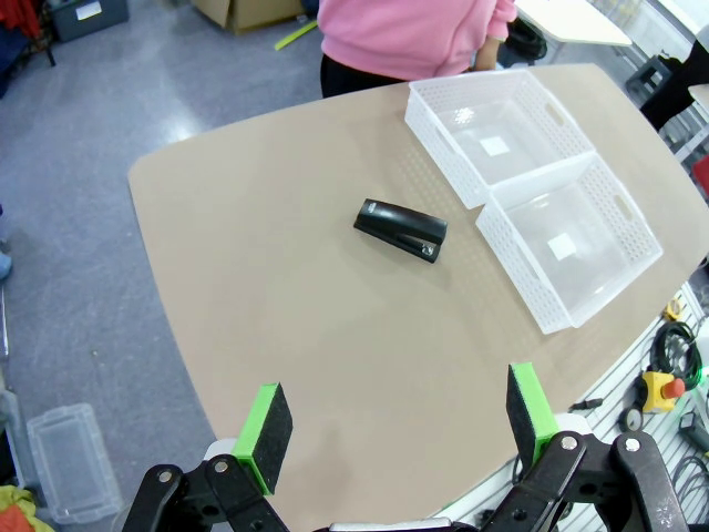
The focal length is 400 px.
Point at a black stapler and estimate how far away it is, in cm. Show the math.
Pixel: (414, 232)
Edge pixels: (362, 207), (441, 243)
Apparent size = sqrt((441 - 362)^2 + (243 - 207)^2) = 87 px
Real size: about 10.9 cm
Distance from the camera = focal length * real size / apparent size = 400 * 10.9 / 87 = 50.1 cm
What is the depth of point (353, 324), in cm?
48.2
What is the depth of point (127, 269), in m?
1.379
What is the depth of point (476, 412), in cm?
46.1
